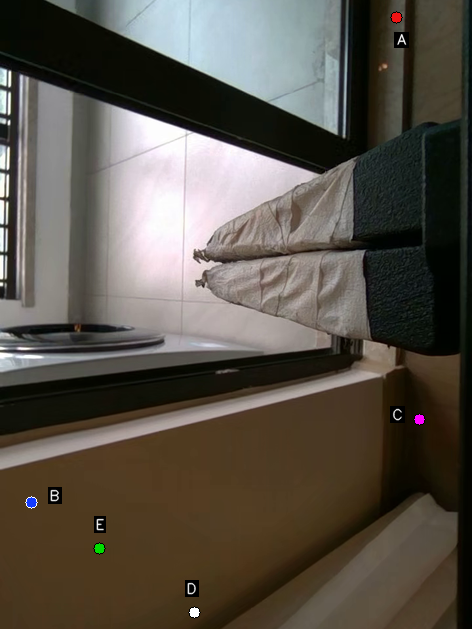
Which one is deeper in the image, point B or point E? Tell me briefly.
Point E, it's more distant.
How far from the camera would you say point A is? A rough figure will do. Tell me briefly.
It's 1.04 m away.
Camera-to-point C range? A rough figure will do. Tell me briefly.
Around 1.17 m.
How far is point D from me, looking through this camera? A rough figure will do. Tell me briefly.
Point D sits about 0.77 m away.
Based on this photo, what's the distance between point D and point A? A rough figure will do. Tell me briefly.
Approximately 1.41 m.
